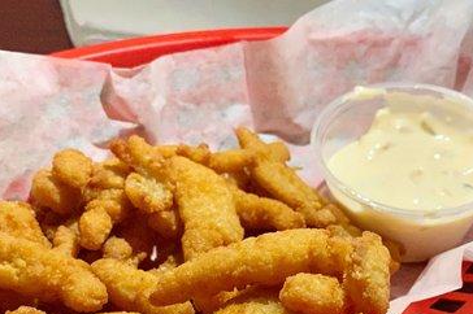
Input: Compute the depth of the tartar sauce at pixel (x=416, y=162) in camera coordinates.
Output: 42.5 centimetres
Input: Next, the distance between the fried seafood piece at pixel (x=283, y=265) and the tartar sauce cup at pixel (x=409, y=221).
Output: 7.8 centimetres
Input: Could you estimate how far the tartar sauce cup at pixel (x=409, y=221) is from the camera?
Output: 40.4 centimetres
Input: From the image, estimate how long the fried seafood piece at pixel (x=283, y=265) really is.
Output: 6.8 centimetres
